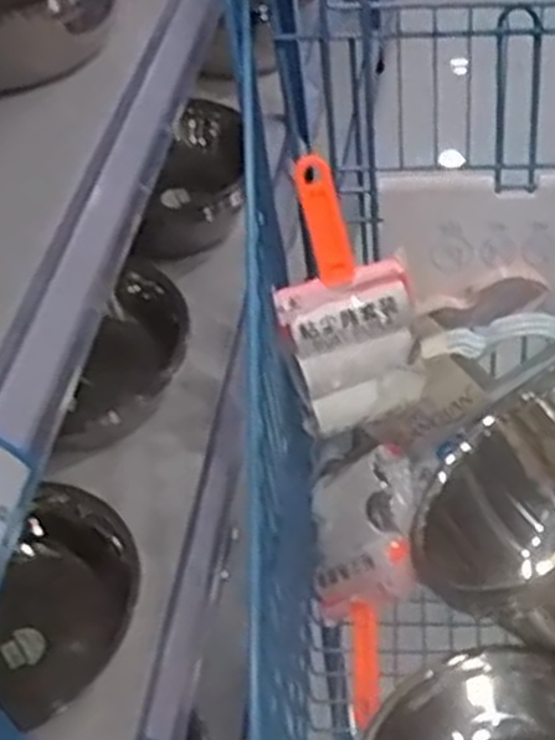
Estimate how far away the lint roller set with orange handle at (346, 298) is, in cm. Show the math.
Edges: (296, 161), (384, 415)
Actual size ~ 21.9 cm
Size in pixels = sqrt((384 - 296)**2 + (415 - 161)**2) = 269 px
Focal length ~ 970 px
Depth = focal length * actual size / size in pixels = 970 * 21.9 / 269 = 79.0 cm
